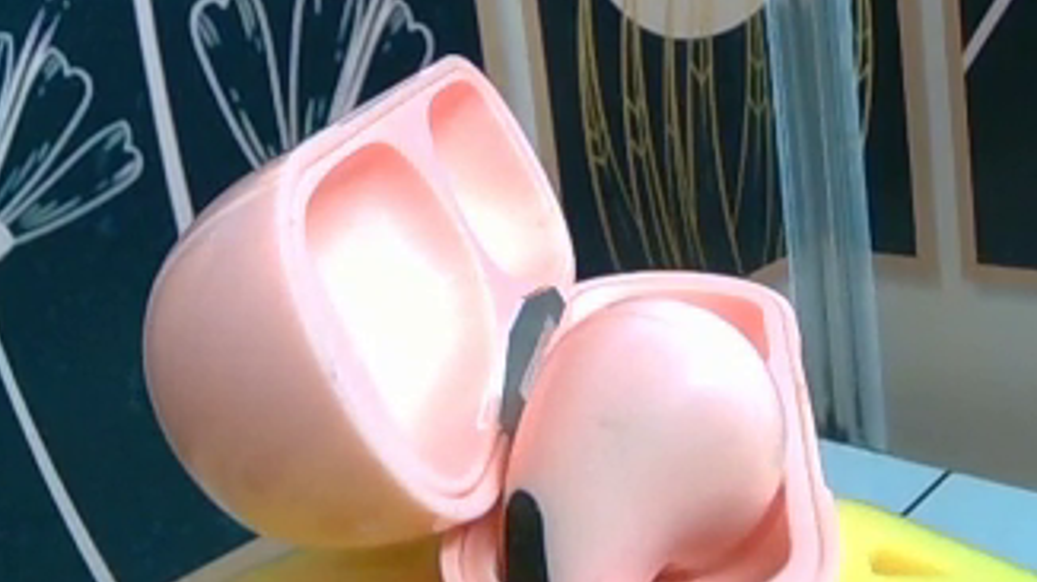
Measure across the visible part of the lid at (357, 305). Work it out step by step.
Actual size ~ 2.2 cm
Edges: (273, 163), (481, 513)
Apparent size = sqrt((481 - 273)**2 + (513 - 163)**2) = 407 px
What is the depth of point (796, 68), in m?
0.839
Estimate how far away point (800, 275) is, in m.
0.855
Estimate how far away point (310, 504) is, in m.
0.066
